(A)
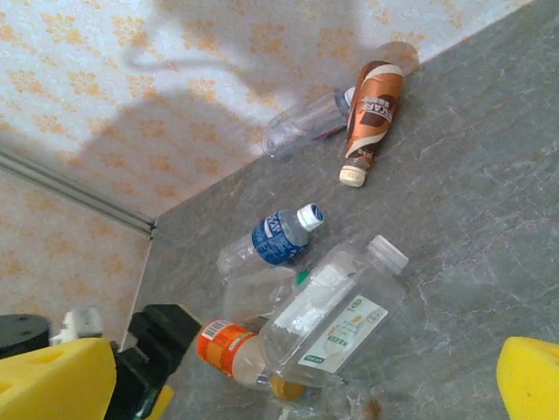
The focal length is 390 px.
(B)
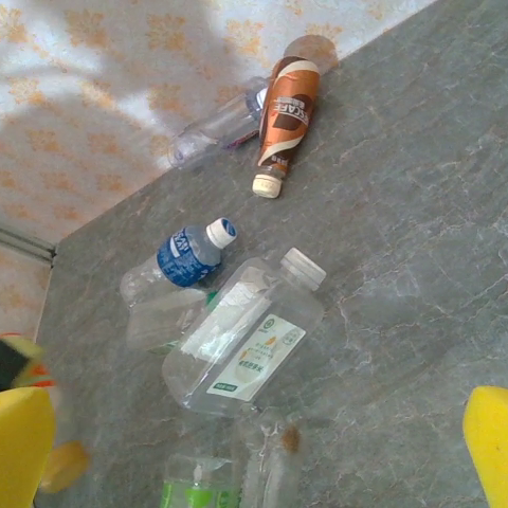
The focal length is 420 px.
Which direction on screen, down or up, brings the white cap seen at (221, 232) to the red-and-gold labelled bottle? Up
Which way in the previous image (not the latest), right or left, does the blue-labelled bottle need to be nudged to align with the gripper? Right
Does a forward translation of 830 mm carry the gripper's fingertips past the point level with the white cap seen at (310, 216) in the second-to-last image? Yes
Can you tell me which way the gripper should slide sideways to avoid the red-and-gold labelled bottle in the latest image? Left
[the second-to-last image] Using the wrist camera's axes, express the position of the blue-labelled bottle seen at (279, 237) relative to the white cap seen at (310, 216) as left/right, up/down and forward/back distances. Left: 40 mm, down: 28 mm, forward: 6 mm
